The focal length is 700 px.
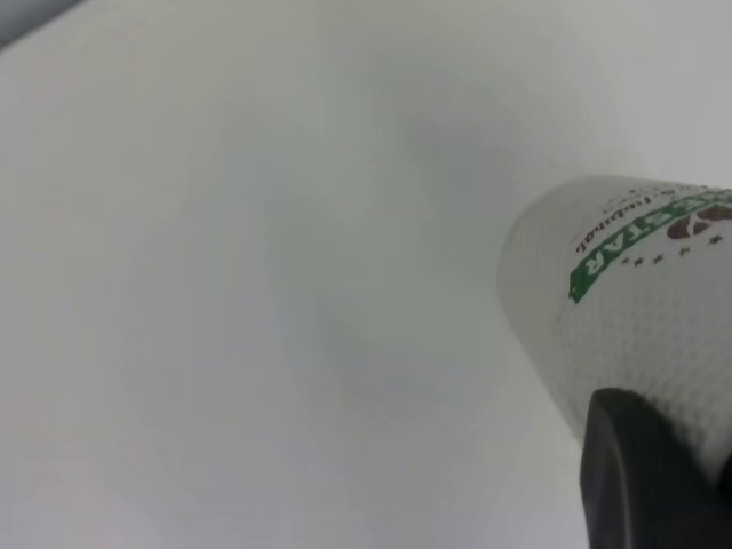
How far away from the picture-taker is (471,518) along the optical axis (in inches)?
13.84

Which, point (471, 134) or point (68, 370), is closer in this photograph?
point (471, 134)

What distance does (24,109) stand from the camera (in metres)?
0.39

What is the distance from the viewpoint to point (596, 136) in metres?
0.33

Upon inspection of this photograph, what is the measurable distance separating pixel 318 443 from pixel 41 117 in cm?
23.4

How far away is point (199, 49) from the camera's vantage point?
36.8cm

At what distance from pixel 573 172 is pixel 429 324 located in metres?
0.10

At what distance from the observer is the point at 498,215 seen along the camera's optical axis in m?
0.34

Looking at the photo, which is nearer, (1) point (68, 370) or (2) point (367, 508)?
(2) point (367, 508)

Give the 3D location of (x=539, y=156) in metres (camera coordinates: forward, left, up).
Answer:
(0.336, -0.079, 0.061)

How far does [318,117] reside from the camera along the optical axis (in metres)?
0.36

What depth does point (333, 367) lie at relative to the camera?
36.1 cm

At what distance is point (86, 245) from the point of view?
38.5cm

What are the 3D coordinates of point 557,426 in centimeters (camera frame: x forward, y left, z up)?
(34.1, -8.9, -7.0)

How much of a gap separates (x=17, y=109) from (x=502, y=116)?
265 mm

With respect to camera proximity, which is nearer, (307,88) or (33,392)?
(307,88)

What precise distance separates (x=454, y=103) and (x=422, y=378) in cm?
13.7

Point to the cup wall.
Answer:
[618, 285]
